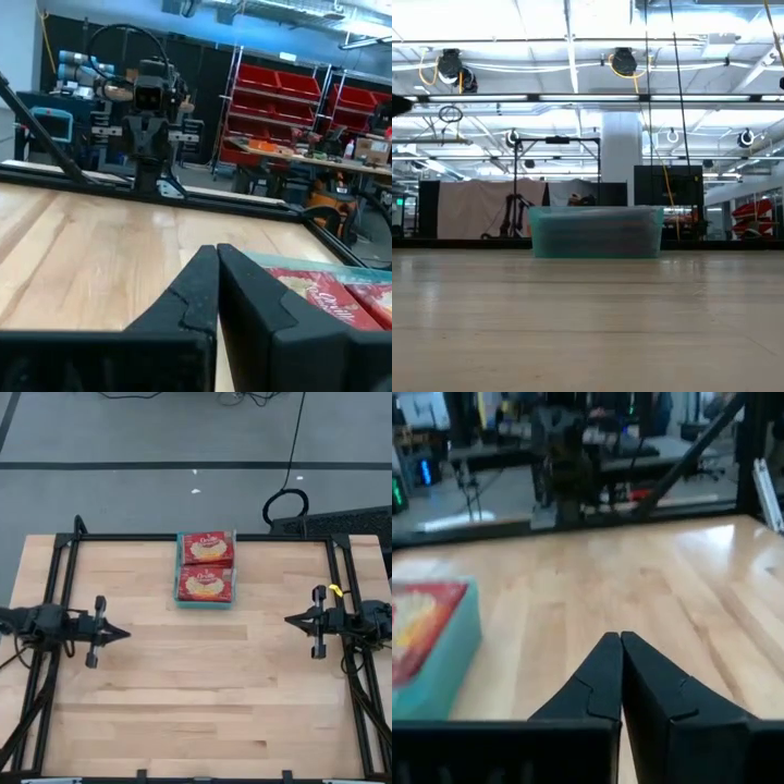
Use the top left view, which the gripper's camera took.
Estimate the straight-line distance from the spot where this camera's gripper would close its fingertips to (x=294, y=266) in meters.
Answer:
0.346

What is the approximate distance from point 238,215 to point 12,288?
1.631ft

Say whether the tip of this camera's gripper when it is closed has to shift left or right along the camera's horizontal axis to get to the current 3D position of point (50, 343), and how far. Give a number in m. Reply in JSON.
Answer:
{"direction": "left", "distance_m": 0.020}

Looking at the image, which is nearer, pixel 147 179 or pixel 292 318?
pixel 292 318

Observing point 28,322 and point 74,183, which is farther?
point 74,183

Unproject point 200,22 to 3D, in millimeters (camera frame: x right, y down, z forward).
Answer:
(60, -2326, 4704)

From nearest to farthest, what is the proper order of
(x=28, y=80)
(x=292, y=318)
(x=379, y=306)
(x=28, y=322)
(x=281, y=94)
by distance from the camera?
1. (x=292, y=318)
2. (x=28, y=322)
3. (x=379, y=306)
4. (x=281, y=94)
5. (x=28, y=80)

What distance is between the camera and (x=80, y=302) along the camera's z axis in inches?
15.03

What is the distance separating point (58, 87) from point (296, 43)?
343.3 centimetres

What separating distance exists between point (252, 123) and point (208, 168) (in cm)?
85.6

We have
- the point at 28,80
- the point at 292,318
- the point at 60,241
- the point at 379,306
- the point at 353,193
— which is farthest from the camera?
the point at 28,80

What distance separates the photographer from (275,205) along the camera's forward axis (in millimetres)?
842

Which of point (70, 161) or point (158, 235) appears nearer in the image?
point (158, 235)

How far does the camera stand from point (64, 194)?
68.9 cm

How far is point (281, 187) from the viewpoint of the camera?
302.9 cm

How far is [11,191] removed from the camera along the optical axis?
0.651 meters

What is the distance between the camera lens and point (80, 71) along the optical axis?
8.857 feet

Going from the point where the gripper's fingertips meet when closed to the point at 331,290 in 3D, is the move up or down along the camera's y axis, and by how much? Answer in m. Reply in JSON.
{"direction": "down", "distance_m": 0.084}

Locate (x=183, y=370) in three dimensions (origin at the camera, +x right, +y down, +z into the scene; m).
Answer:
(-0.001, 0.018, 0.035)

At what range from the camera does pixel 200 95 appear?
4199 mm

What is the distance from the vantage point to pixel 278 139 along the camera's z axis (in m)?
3.696

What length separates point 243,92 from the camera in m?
3.832

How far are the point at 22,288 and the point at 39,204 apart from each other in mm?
266

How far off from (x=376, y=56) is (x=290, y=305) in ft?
18.830

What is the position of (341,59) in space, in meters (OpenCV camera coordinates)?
(1.981, -1.869, 4.881)

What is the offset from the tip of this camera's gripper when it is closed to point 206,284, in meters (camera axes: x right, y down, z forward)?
(-0.003, 0.000, -0.033)

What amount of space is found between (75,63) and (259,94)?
1987mm
